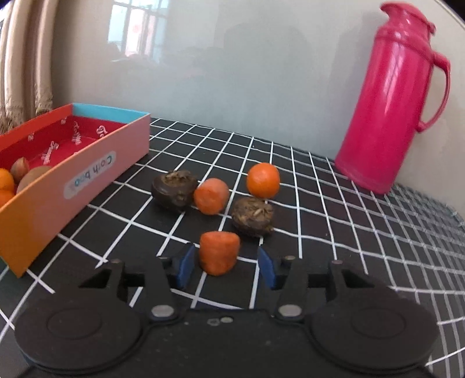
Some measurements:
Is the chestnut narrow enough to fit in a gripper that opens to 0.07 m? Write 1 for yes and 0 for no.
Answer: 1
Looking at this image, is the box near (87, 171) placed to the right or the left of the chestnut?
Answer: left
